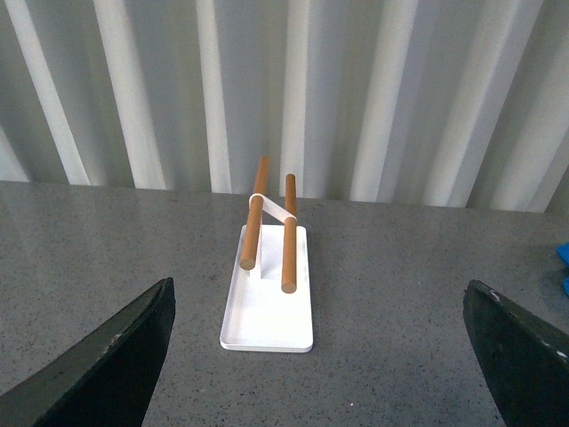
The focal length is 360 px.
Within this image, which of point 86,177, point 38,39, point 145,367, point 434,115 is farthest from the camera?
point 86,177

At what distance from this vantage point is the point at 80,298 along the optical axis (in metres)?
0.46

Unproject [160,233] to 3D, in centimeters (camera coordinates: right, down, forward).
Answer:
(-20.5, 2.5, 58.9)

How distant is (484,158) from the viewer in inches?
27.22

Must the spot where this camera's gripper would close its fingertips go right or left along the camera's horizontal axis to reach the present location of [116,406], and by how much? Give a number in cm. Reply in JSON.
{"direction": "left", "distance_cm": 4.3}

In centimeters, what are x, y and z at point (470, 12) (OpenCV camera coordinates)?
(29.0, -32.0, 54.7)

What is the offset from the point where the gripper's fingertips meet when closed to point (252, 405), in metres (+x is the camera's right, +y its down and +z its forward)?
(-0.040, 0.162, 0.245)

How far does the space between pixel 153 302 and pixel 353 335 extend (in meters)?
0.38

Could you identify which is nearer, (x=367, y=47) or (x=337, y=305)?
(x=337, y=305)

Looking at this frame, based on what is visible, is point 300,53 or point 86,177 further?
point 86,177

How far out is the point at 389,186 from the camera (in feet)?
2.33

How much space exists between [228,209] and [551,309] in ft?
1.72

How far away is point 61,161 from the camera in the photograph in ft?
2.30

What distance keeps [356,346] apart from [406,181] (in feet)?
1.39

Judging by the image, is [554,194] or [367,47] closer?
[367,47]

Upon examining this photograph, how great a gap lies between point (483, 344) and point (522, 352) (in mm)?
13

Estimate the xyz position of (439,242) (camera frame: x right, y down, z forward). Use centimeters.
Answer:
(26.6, 4.1, 60.5)

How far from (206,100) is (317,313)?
410 mm

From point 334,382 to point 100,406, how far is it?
1.133 feet

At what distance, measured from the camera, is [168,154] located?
69.6 cm

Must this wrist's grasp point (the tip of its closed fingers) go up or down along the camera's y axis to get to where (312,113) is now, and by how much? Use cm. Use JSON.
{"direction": "up", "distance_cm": 20.3}

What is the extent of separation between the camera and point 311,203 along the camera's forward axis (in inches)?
27.55

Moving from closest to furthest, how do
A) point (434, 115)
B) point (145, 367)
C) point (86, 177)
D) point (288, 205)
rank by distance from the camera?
point (145, 367), point (288, 205), point (434, 115), point (86, 177)

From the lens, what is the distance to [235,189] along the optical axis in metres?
0.71

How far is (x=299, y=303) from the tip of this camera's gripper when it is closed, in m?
0.37

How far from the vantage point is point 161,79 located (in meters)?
0.62

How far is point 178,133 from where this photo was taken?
692 mm
